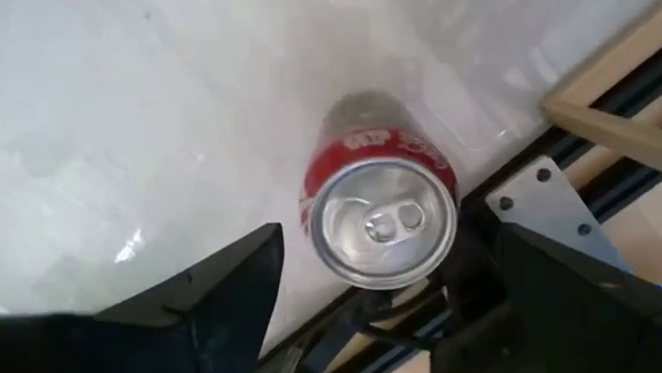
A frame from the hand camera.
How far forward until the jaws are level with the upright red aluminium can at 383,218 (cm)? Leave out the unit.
4
